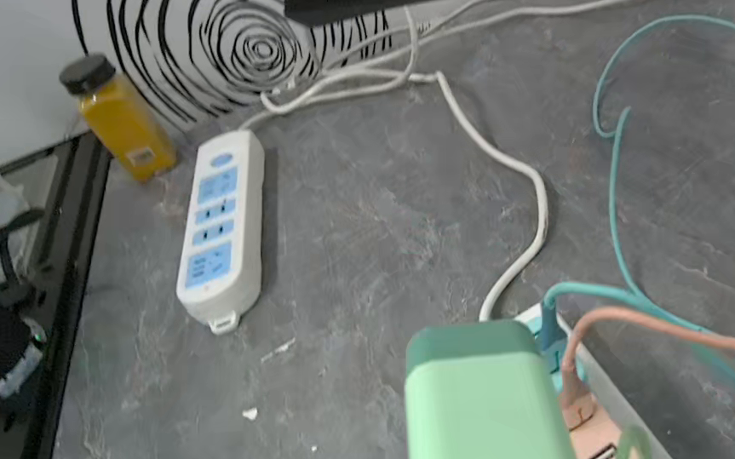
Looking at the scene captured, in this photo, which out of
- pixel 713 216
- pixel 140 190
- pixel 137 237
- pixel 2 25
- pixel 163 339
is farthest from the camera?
pixel 2 25

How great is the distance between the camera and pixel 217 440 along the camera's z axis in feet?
1.274

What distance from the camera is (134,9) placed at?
2.205 ft

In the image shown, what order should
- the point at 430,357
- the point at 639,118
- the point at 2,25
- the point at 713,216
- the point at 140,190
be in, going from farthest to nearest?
1. the point at 2,25
2. the point at 140,190
3. the point at 639,118
4. the point at 713,216
5. the point at 430,357

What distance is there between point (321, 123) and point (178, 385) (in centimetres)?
26.8

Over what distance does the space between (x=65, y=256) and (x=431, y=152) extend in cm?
33.0

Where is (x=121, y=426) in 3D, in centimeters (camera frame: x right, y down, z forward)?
(-15.6, 12.3, 42.6)

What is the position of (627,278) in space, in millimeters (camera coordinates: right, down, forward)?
(169, 30, 343)

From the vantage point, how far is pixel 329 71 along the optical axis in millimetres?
623

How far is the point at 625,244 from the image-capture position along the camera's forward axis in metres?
0.361

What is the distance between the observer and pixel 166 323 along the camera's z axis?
48.1 cm

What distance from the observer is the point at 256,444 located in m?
0.375

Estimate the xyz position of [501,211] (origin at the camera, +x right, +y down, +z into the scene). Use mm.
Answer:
(104, -13, 426)

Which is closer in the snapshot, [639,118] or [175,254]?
[639,118]

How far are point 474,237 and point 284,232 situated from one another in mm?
167

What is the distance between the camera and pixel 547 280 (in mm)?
367

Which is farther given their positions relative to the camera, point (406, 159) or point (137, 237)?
point (137, 237)

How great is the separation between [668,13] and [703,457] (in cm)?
42.0

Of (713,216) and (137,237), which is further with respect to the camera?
(137,237)

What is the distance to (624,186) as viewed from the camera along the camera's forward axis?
0.395m

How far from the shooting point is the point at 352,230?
18.66 inches

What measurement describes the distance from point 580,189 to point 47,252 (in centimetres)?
47.7

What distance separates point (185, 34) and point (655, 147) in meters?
0.516
